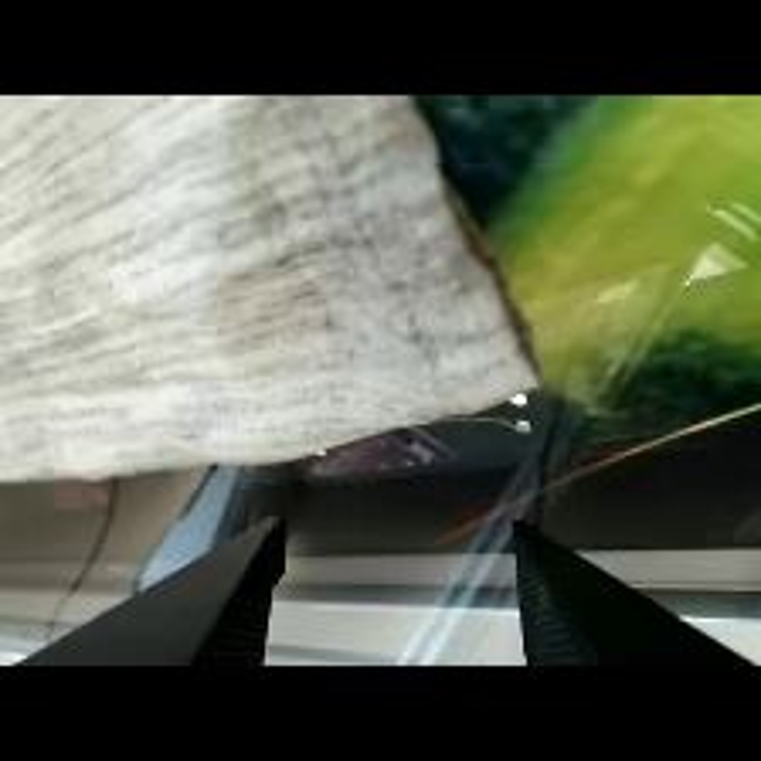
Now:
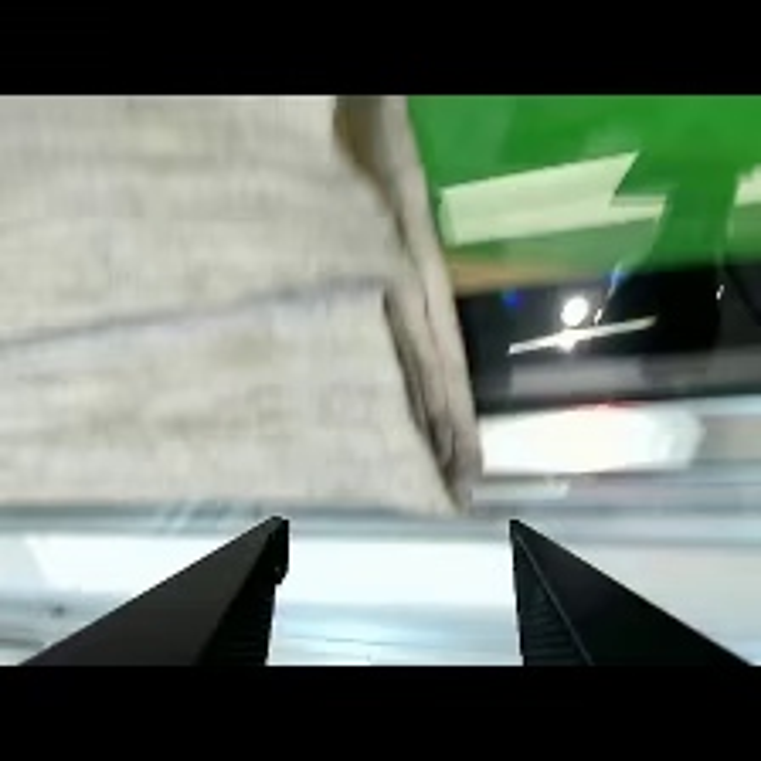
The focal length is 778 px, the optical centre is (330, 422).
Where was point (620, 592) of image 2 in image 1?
on the gripper
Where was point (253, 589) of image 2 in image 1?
on the gripper
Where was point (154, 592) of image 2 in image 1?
on the gripper
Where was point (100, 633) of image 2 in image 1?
on the gripper
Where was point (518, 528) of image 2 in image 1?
on the gripper
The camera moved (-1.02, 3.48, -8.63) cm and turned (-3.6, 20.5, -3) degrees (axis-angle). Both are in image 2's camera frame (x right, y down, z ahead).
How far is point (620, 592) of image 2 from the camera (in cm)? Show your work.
In image 1: it moves with the camera, so can't triangulate
Depth by eye ≈ 12.6 cm
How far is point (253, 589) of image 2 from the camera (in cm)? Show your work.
In image 1: it moves with the camera, so can't triangulate
Depth by eye ≈ 14.0 cm
